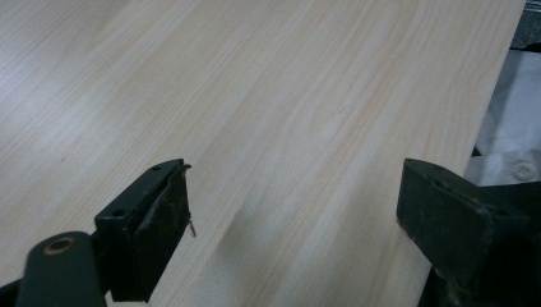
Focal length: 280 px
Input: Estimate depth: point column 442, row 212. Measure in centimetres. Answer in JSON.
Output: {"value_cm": 7.3}
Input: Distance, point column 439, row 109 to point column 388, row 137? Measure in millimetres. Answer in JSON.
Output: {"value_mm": 28}
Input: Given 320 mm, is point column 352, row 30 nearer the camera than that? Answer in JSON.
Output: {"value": true}
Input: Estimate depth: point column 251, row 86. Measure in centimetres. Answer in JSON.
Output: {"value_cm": 15.3}
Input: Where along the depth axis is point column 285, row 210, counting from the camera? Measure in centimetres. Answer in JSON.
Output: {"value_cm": 11.9}
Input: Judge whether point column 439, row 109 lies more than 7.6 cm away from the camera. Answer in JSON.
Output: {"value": true}
